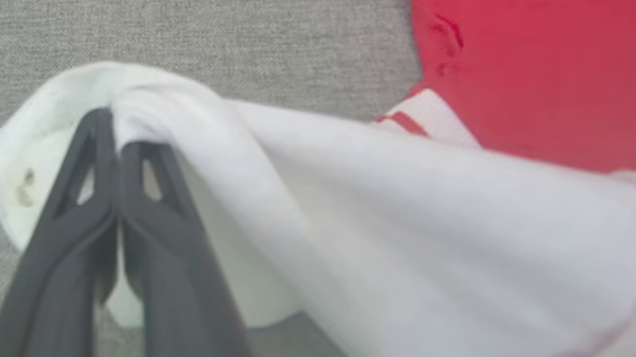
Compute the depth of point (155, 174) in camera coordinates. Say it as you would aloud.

eight centimetres

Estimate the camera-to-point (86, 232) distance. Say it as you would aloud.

seven centimetres

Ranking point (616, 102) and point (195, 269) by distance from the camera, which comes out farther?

point (616, 102)

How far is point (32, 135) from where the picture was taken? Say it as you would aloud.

ten centimetres

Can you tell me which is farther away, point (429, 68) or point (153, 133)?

point (429, 68)

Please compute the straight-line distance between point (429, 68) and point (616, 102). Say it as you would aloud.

five centimetres

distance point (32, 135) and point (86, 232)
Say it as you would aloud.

four centimetres

